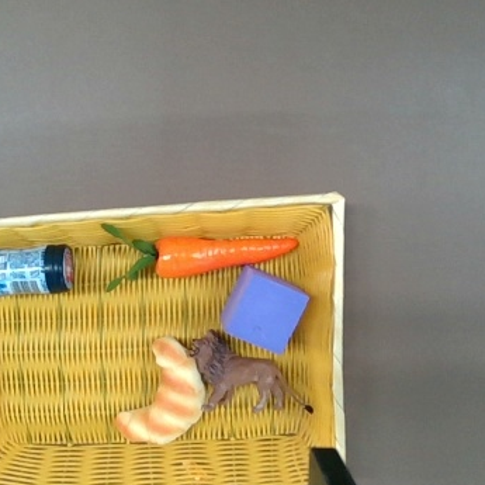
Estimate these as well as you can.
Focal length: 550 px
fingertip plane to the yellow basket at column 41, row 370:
40.9 cm
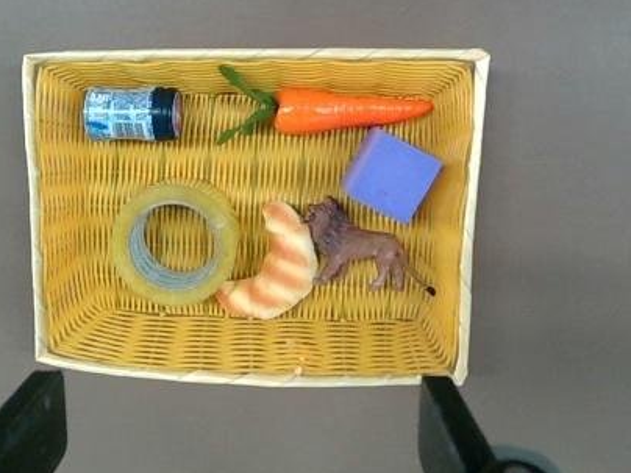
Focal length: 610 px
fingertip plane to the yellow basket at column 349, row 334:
39.2 cm
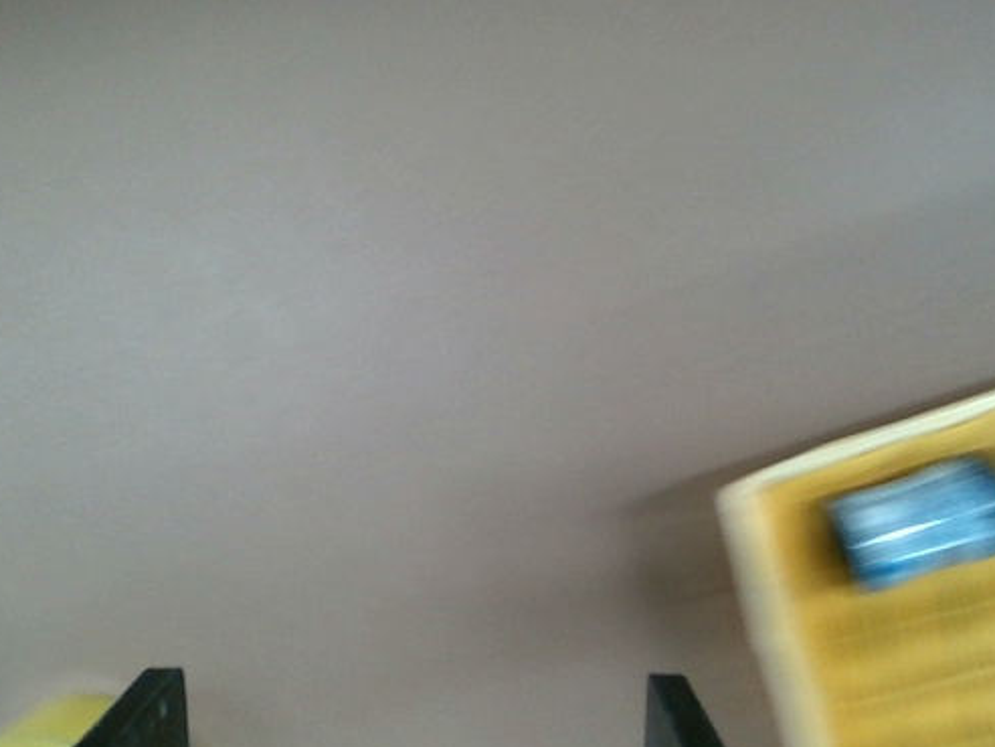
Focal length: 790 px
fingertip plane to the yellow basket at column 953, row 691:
22.0 cm
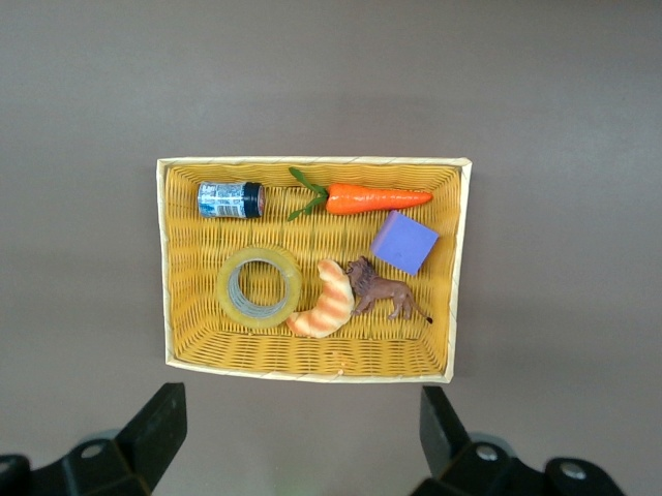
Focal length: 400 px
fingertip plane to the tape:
36.6 cm
